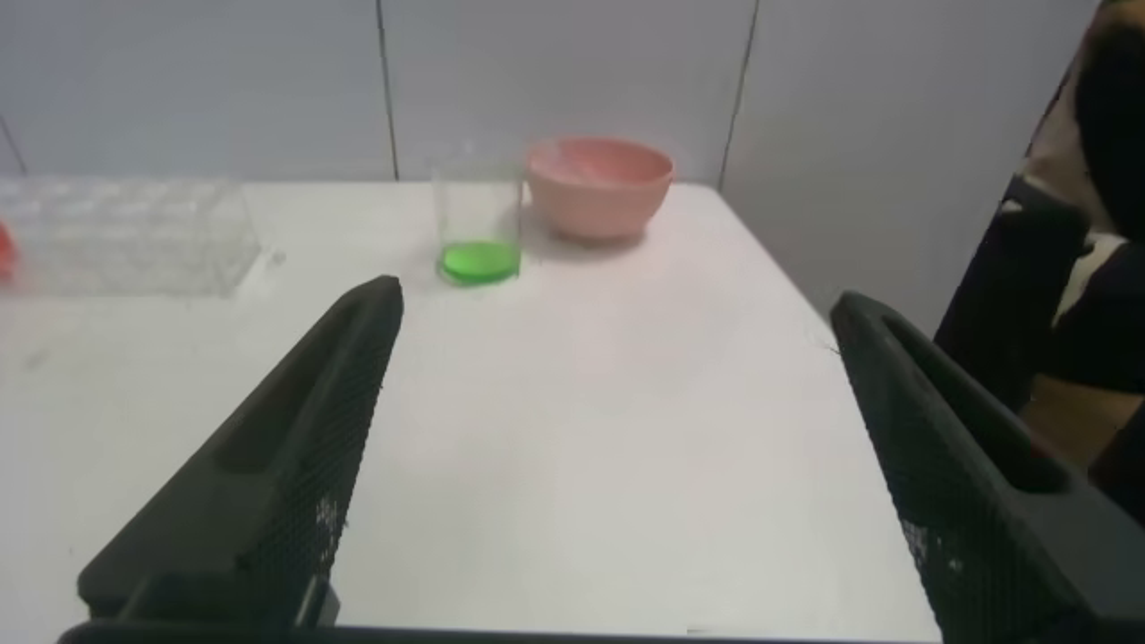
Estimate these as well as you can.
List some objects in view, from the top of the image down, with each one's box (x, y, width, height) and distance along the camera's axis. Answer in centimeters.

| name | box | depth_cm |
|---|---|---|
| pink bowl | [526, 138, 148, 104] | 50.5 |
| clear glass cup | [433, 150, 89, 134] | 45.9 |

